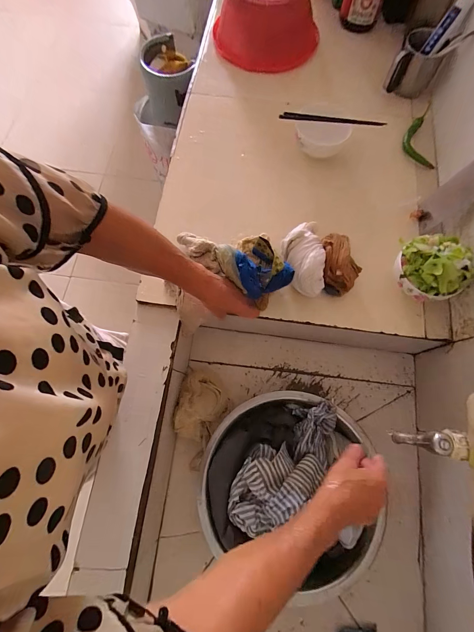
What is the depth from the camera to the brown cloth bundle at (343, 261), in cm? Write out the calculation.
Edge pixels: (338, 233), (340, 296)
True span across the line of sight ~ 13.0 cm
Span in the image = sqrt((340 - 338)**2 + (296 - 233)**2) = 63 px
Focal length ~ 280 px
Depth = focal length * true span / span in the image = 280 * 13.0 / 63 = 57.8 cm
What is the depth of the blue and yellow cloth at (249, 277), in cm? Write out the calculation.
Edge pixels: (214, 248), (267, 303)
True span across the line of sight ~ 14.5 cm
Span in the image = sqrt((267 - 214)**2 + (303 - 248)**2) = 76 px
Depth = focal length * true span / span in the image = 280 * 14.5 / 76 = 53.4 cm
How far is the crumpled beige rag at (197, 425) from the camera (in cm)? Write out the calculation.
Edge pixels: (190, 370), (195, 469)
True span across the line of sight ~ 21.8 cm
Span in the image = sqrt((195 - 190)**2 + (469 - 370)**2) = 99 px
Depth = focal length * true span / span in the image = 280 * 21.8 / 99 = 61.7 cm
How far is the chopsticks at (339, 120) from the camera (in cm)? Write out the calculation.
Edge pixels: (278, 115), (386, 123)
True span across the line of sight ~ 24.7 cm
Span in the image = sqrt((386 - 278)**2 + (123 - 115)**2) = 108 px
Depth = focal length * true span / span in the image = 280 * 24.7 / 108 = 64.0 cm
